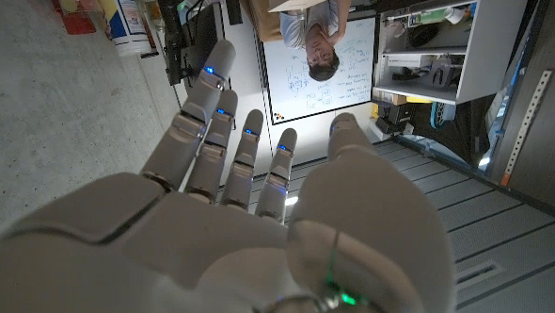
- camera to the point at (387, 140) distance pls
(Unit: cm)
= 306
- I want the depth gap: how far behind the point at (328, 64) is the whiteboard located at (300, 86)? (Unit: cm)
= 77
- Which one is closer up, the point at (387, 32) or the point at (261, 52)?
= point at (261, 52)
